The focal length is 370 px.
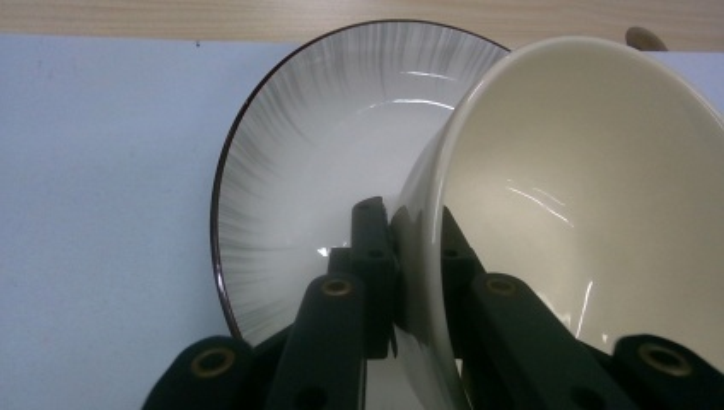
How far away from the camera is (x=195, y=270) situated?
0.133 metres

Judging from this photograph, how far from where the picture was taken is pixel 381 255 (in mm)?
78

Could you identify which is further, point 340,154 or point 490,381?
point 340,154

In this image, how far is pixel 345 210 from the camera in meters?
0.151

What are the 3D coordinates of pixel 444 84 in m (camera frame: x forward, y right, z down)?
(0.180, 0.040, -0.059)

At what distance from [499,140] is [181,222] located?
118 millimetres

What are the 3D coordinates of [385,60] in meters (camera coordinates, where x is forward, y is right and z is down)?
(0.166, 0.010, -0.065)

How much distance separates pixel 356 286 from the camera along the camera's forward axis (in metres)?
0.068

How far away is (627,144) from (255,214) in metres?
0.123

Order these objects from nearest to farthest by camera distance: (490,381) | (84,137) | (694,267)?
(490,381) → (694,267) → (84,137)

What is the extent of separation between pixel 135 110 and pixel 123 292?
71 mm

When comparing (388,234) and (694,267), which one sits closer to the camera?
(388,234)

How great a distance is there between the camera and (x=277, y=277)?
13.0cm

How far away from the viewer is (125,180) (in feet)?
0.447

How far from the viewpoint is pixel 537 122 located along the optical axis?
0.118 metres

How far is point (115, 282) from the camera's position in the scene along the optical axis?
0.125 m

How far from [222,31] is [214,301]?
0.472 feet

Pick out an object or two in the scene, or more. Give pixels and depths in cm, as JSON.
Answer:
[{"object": "cream bowl", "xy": [589, 197], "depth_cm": 13.3}, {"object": "white plate", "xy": [316, 146], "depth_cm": 15.3}]
